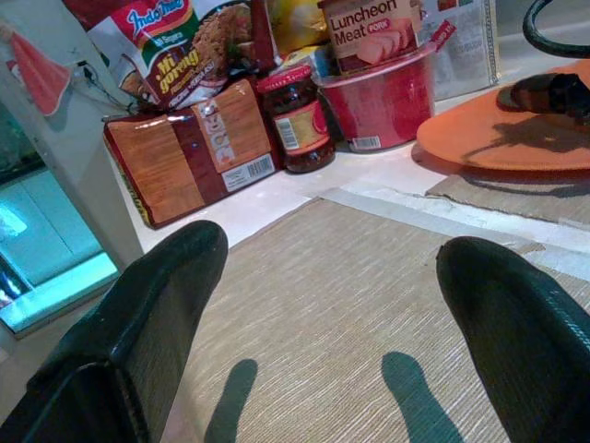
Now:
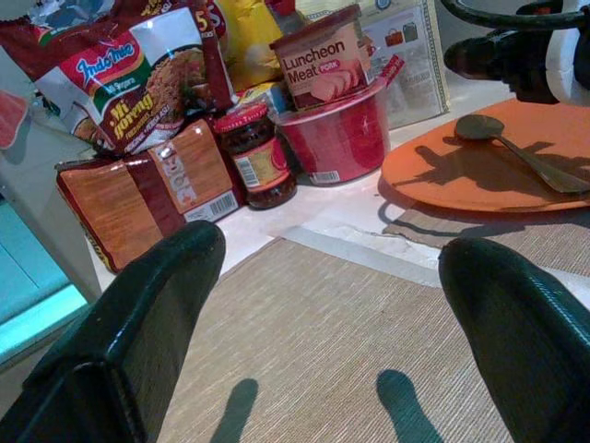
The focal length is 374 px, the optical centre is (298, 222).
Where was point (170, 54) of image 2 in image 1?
[218, 9]
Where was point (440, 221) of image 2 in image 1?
[488, 183]
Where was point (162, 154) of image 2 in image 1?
[205, 111]
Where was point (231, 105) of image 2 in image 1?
[274, 67]
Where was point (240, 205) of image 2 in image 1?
[277, 169]
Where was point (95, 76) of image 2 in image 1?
[144, 28]
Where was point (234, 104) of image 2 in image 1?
[277, 66]
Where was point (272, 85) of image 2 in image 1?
[316, 49]
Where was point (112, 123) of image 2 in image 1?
[158, 77]
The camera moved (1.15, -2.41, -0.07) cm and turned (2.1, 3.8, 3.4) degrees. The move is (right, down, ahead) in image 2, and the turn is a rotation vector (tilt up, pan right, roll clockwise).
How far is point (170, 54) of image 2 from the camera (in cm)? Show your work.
Match in image 1: (218, 9)
Lens distortion: small
Without the rotation = (218, 9) rotated by (-2.1, -3.8, -3.4) degrees = (181, 29)
Disparity in y = 29 - 54 = -25 px
Pixels from centre = 29 - 222 = -193 px
Depth = (focal length × move down - pixels from centre × move ahead) / disparity = (374 × (-2.41) - (-193) × (-0.07)) / (-25) = (-901.34 - 13.51) / (-25) = -914.85 / (-25) = 36.6 cm
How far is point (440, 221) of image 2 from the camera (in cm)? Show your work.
Match in image 1: (488, 183)
Lens distortion: small
Without the rotation = (488, 183) rotated by (-2.1, -3.8, -3.4) degrees = (455, 188)
Disparity in y = 188 - 221 = -33 px
Pixels from centre = 188 - 222 = -34 px
Depth = (focal length × move down - pixels from centre × move ahead) / disparity = (374 × (-2.41) - (-34) × (-0.07)) / (-33) = (-901.34 - 2.38) / (-33) = -903.72 / (-33) = 27.4 cm
